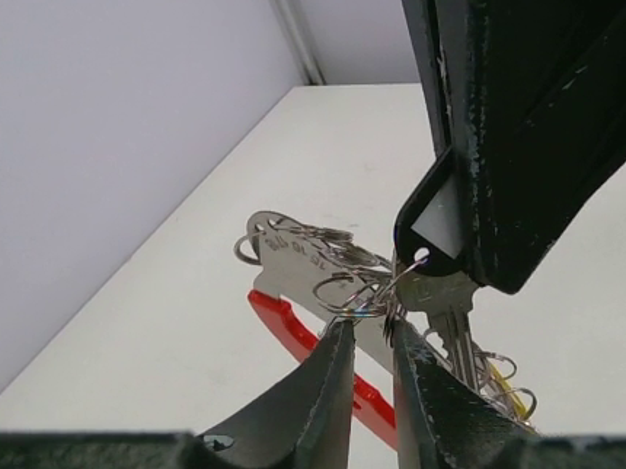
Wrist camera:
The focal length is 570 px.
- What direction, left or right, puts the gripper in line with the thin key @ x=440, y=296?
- Right.
